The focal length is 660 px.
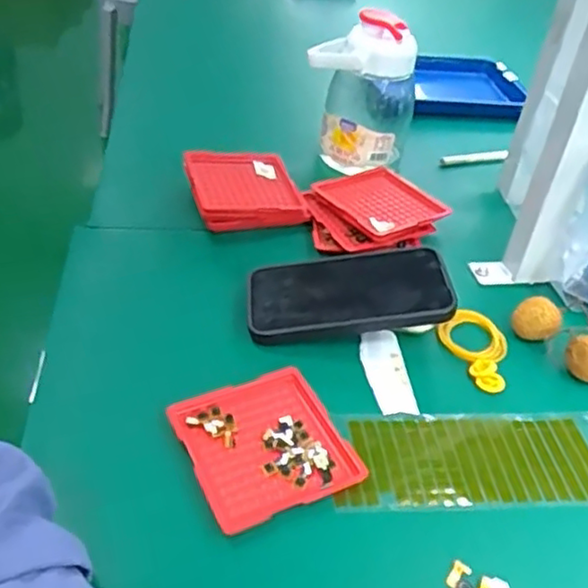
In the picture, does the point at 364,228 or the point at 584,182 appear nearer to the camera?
the point at 584,182

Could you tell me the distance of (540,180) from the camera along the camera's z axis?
0.546 m

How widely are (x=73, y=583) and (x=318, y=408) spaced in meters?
0.204

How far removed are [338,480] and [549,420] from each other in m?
0.174

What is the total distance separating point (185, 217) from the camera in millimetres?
610

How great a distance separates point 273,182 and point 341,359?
0.218 m

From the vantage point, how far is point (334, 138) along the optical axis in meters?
0.690

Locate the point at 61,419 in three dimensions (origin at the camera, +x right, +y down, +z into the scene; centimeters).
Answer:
(-15.1, 8.1, 42.8)

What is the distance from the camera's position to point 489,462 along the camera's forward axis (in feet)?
1.497

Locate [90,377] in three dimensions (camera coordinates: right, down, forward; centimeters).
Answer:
(-14.0, 5.7, 45.2)

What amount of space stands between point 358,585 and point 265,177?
392mm

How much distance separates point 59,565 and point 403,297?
30.3cm

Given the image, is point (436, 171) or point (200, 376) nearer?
point (200, 376)

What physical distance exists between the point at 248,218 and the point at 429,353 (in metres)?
0.199

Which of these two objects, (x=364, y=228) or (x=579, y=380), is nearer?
(x=579, y=380)

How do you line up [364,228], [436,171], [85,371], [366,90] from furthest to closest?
1. [436,171]
2. [366,90]
3. [364,228]
4. [85,371]

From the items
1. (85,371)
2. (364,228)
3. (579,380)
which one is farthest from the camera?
(364,228)

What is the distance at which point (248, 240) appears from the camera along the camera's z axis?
595 mm

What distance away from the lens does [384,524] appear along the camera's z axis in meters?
0.405

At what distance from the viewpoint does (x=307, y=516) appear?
400 mm

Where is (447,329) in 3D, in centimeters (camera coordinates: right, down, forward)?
(12.3, 2.7, 52.9)

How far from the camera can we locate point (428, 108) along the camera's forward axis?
808mm

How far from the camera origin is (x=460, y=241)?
0.627 m
